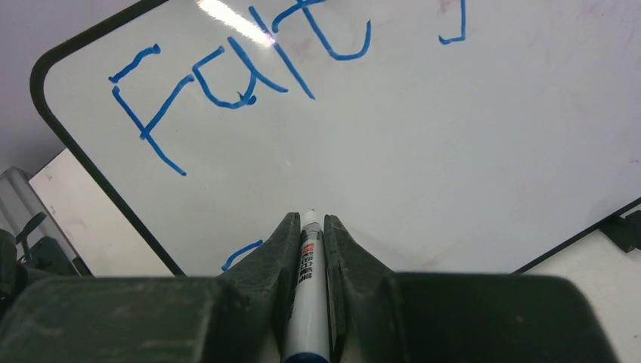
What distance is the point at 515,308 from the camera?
1.23 inches

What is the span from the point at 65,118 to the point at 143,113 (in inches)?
1.62

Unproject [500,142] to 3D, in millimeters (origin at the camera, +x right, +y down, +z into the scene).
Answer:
(139, -29, 248)

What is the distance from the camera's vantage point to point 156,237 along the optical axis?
213mm

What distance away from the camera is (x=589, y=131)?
264 millimetres

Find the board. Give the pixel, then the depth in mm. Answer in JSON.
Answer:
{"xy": [468, 152], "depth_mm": 245}

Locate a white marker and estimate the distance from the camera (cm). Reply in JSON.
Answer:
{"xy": [308, 265], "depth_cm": 10.1}

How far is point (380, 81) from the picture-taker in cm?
21.4

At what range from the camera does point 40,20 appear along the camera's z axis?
46.9 cm

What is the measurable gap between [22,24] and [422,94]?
56.4cm

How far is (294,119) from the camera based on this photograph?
0.21m

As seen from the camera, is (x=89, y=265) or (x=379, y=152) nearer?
(x=379, y=152)

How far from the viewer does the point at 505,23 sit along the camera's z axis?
22.0 cm

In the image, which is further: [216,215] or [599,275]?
[599,275]

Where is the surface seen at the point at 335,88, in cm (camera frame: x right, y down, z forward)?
(1.1, -5.9, 20.9)

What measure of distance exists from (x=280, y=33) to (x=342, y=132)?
0.07 metres

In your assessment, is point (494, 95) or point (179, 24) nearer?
point (179, 24)

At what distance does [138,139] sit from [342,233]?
145 mm

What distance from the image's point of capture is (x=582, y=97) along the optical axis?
0.25 meters
